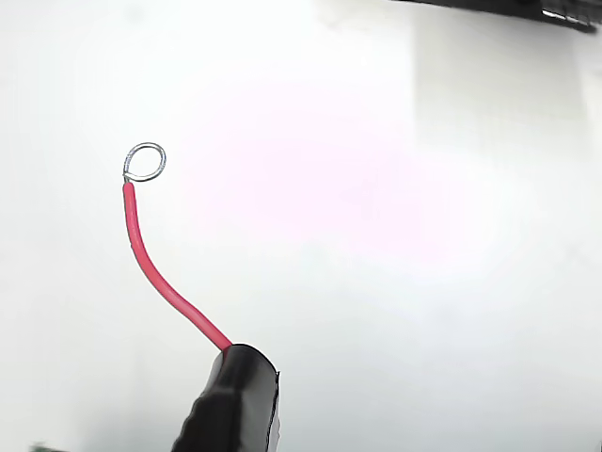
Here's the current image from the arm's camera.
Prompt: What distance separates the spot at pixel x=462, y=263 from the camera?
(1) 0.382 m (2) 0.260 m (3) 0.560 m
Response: (2)

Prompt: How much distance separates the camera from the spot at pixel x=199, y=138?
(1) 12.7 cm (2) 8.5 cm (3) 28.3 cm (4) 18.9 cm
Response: (3)

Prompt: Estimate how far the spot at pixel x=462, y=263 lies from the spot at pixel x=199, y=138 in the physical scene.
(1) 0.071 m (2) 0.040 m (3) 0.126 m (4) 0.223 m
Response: (3)

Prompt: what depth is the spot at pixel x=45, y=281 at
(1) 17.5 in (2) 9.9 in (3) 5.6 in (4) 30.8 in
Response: (2)

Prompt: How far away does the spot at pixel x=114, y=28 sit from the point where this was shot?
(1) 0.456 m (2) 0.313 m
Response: (2)

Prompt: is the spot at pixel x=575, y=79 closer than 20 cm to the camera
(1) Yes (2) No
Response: (2)

